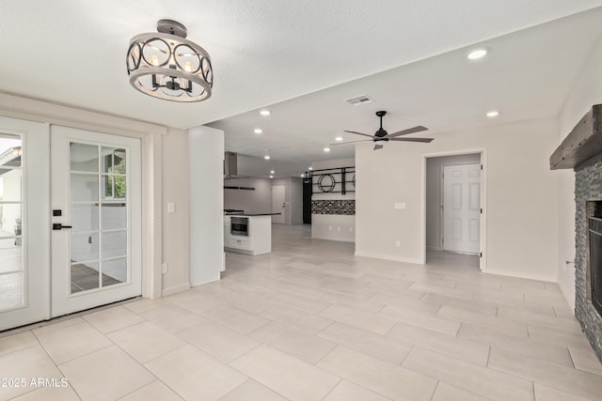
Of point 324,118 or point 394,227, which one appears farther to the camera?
point 394,227

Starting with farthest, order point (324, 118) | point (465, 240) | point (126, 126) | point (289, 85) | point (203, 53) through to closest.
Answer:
1. point (465, 240)
2. point (324, 118)
3. point (126, 126)
4. point (289, 85)
5. point (203, 53)

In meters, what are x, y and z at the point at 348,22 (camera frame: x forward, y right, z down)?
(1.50, 0.26, -0.96)

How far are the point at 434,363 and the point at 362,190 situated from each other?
169 inches

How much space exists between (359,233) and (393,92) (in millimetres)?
3575

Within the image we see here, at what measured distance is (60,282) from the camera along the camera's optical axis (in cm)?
288

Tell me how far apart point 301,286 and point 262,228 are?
9.20ft

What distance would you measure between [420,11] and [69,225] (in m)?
3.61

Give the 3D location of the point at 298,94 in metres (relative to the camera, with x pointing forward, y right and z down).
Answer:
(2.50, -0.02, -0.96)

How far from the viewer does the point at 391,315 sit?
295 centimetres

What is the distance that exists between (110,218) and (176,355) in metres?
1.93

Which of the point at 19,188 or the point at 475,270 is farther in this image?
the point at 475,270

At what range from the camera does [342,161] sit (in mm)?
8453

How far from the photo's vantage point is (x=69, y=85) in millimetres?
2328

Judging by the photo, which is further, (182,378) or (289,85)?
(289,85)

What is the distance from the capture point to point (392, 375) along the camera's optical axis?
1.93 meters

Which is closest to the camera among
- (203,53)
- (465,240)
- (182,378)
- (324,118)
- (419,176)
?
(203,53)

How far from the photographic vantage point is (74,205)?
298 cm

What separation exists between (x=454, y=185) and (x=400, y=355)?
523 centimetres

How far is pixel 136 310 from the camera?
122 inches

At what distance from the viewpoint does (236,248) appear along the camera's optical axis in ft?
21.7

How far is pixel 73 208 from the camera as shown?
2977 millimetres

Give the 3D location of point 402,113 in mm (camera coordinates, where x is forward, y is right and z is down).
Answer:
(3861, 1406, -1216)
